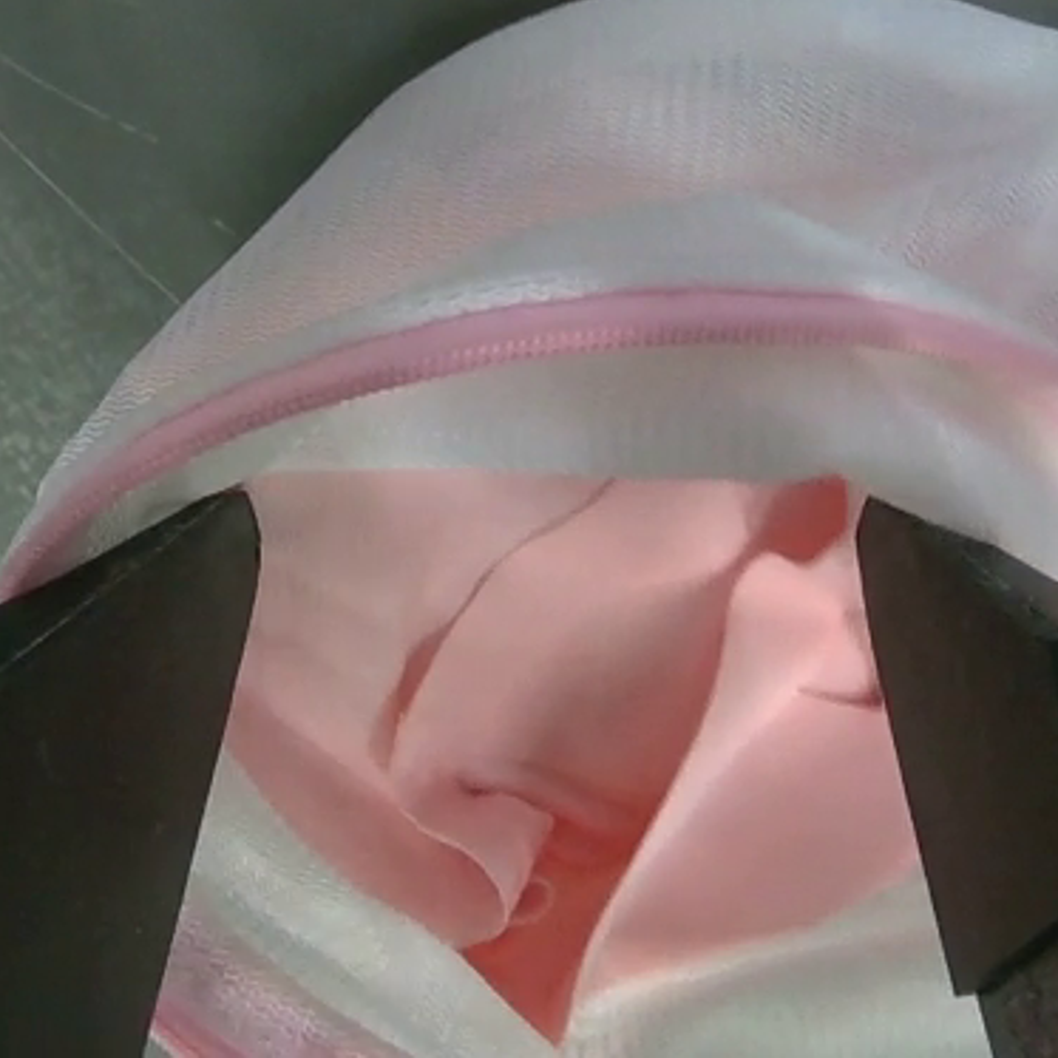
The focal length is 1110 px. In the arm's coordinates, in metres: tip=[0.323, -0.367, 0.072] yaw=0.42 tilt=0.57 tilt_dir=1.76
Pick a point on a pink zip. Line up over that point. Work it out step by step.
Pink zip: at (659, 319)
Spot straight below the gripper: (509, 389)
Error right in the picture: about 0.009 m
Error up in the picture: about 0.034 m
Picture right, in the arm's axes = (cos(yaw), sin(yaw)) = (cos(0.42), sin(0.42)) = (0.913, 0.408)
Picture up, in the arm's axes = (-sin(yaw), cos(yaw)) = (-0.408, 0.913)
Move = error right * picture right + error up * picture up = 0.009 * (0.913, 0.408) + 0.034 * (-0.408, 0.913) = (-0.006, 0.035) m
Target = tip + move = (0.323, -0.367) + (-0.006, 0.035) = (0.317, -0.332) m
Length of the move = sqrt((-0.006)^2 + 0.035^2) = 0.036 m
Lined up already (within 0.02 m)? 0.036 >= 0.02, so no
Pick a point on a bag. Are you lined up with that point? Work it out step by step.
Bag: at (565, 574)
Spot straight below the gripper: (509, 389)
Error right in the picture: about 0.005 m
Error up in the picture: about -0.018 m
Picture right, in the arm's axes = (cos(yaw), sin(yaw)) = (cos(0.42), sin(0.42)) = (0.913, 0.408)
Picture up, in the arm's axes = (-sin(yaw), cos(yaw)) = (-0.408, 0.913)
Move = error right * picture right + error up * picture up = 0.005 * (0.913, 0.408) + (-0.018) * (-0.408, 0.913) = (0.012, -0.014) m
Target = tip + move = (0.323, -0.367) + (0.012, -0.014) = (0.335, -0.381) m
Length of the move = sqrt(0.012^2 + (-0.014)^2) = 0.018 m
Lined up (within 0.02 m)? 0.018 < 0.02, so yes
